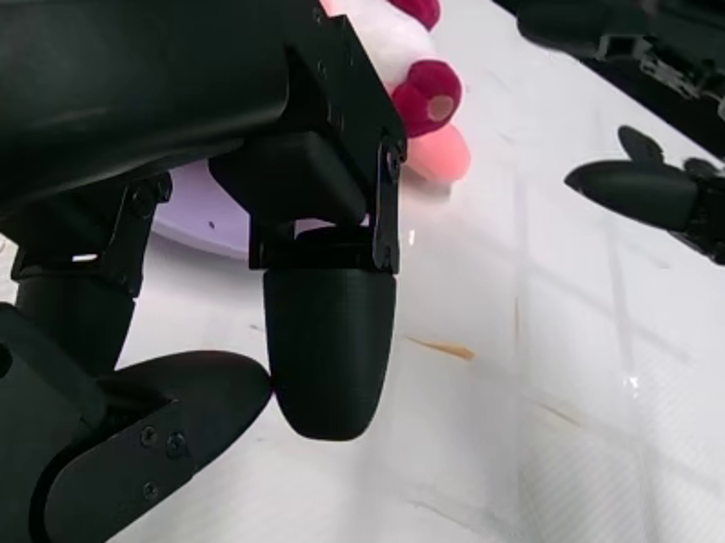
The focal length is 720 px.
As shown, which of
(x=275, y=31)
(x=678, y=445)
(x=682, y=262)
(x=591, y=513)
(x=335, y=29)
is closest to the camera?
(x=275, y=31)

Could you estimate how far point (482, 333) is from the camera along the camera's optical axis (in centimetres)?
40.6

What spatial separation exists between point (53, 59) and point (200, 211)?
262mm

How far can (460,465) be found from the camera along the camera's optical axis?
0.348m

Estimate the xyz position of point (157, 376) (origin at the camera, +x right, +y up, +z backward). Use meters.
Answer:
(-0.033, -0.017, -0.112)

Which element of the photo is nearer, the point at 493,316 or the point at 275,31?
the point at 275,31

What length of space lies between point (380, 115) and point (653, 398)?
0.397 m

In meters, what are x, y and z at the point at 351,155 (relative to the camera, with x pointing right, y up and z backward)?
(-0.002, 0.018, -0.115)

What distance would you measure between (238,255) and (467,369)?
0.141 metres

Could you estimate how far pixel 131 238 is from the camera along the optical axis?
133 mm

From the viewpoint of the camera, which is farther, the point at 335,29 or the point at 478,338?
the point at 478,338

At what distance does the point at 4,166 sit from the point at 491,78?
545 mm

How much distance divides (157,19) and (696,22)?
0.226 meters

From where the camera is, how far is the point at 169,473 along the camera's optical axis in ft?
0.348

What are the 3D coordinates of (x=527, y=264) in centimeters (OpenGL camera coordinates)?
(10.3, 0.4, -46.4)

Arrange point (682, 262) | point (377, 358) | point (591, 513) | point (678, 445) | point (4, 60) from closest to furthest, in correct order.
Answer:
point (4, 60) < point (377, 358) < point (591, 513) < point (678, 445) < point (682, 262)

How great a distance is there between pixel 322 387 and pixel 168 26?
0.077m

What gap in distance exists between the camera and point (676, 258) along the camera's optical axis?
1.905 feet

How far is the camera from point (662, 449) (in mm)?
443

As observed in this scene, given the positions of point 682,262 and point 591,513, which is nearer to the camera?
point 591,513

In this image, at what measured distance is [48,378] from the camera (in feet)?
0.291

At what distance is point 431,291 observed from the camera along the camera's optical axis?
1.316 feet

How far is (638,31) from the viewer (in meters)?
0.254
